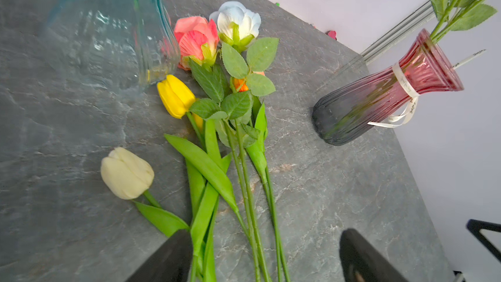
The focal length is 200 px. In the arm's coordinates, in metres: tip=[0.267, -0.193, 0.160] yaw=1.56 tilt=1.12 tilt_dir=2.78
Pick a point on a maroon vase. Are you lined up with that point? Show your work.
Maroon vase: at (363, 102)
Going straight down, the gripper lands at: (180, 246)
Offset right in the image: about 0.243 m
Offset up in the image: about 0.207 m
Image right, in the arm's axes = (cos(yaw), sin(yaw)) = (cos(1.56), sin(1.56)) = (0.011, 1.000)
Image up, in the arm's axes = (-sin(yaw), cos(yaw)) = (-1.000, 0.011)
Move = offset right * image right + offset up * image up = 0.243 * (0.011, 1.000) + 0.207 * (-1.000, 0.011) = (-0.204, 0.245) m
Target = tip + move = (0.267, -0.193) + (-0.204, 0.245) = (0.063, 0.052) m
Length of the move = sqrt((-0.204)^2 + 0.245^2) = 0.319 m
Lined up (within 0.02 m)? 0.319 >= 0.02, so no
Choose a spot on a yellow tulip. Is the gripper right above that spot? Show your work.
Yellow tulip: at (176, 95)
Going straight down, the gripper lands at: (180, 246)
Offset right in the image: about -0.043 m
Offset up in the image: about 0.135 m
Image right, in the arm's axes = (cos(yaw), sin(yaw)) = (cos(1.56), sin(1.56)) = (0.011, 1.000)
Image up, in the arm's axes = (-sin(yaw), cos(yaw)) = (-1.000, 0.011)
Move = offset right * image right + offset up * image up = -0.043 * (0.011, 1.000) + 0.135 * (-1.000, 0.011) = (-0.135, -0.042) m
Target = tip + move = (0.267, -0.193) + (-0.135, -0.042) = (0.132, -0.235) m
Length of the move = sqrt((-0.135)^2 + (-0.042)^2) = 0.141 m
Lined up (within 0.02 m)? 0.141 >= 0.02, so no
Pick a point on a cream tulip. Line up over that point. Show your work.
Cream tulip: at (128, 173)
Going straight down, the gripper lands at: (180, 246)
Offset right in the image: about -0.064 m
Offset up in the image: about 0.050 m
Image right, in the arm's axes = (cos(yaw), sin(yaw)) = (cos(1.56), sin(1.56)) = (0.011, 1.000)
Image up, in the arm's axes = (-sin(yaw), cos(yaw)) = (-1.000, 0.011)
Move = offset right * image right + offset up * image up = -0.064 * (0.011, 1.000) + 0.050 * (-1.000, 0.011) = (-0.051, -0.063) m
Target = tip + move = (0.267, -0.193) + (-0.051, -0.063) = (0.216, -0.256) m
Length of the move = sqrt((-0.051)^2 + (-0.063)^2) = 0.081 m
Lined up before moving (within 0.02 m)? 0.081 >= 0.02, so no
